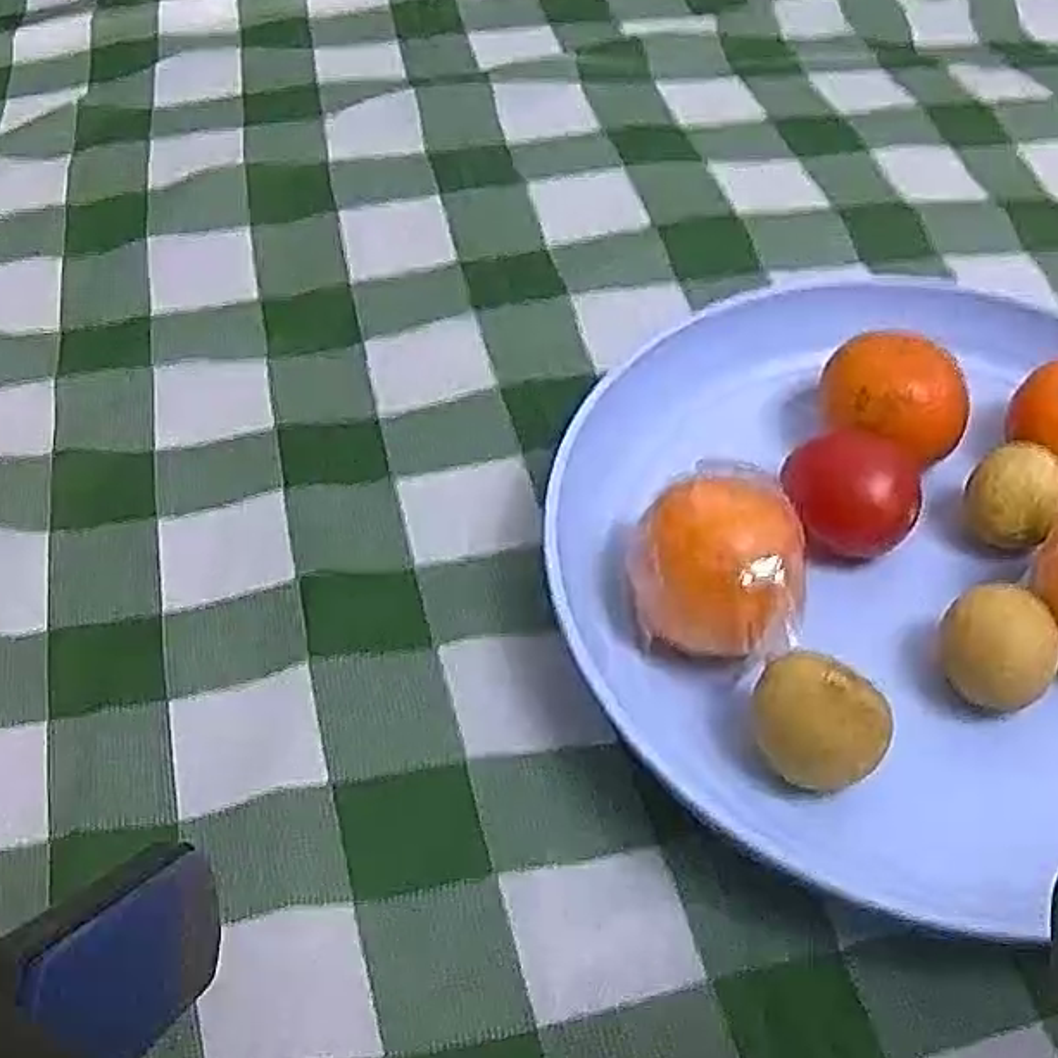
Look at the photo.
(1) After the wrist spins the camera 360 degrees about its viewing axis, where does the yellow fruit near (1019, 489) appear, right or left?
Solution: Right.
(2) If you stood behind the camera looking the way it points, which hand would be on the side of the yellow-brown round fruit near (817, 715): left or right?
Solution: Right.
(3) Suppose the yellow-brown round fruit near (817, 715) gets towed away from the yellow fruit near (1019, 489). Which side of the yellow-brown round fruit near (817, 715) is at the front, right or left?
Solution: Left.
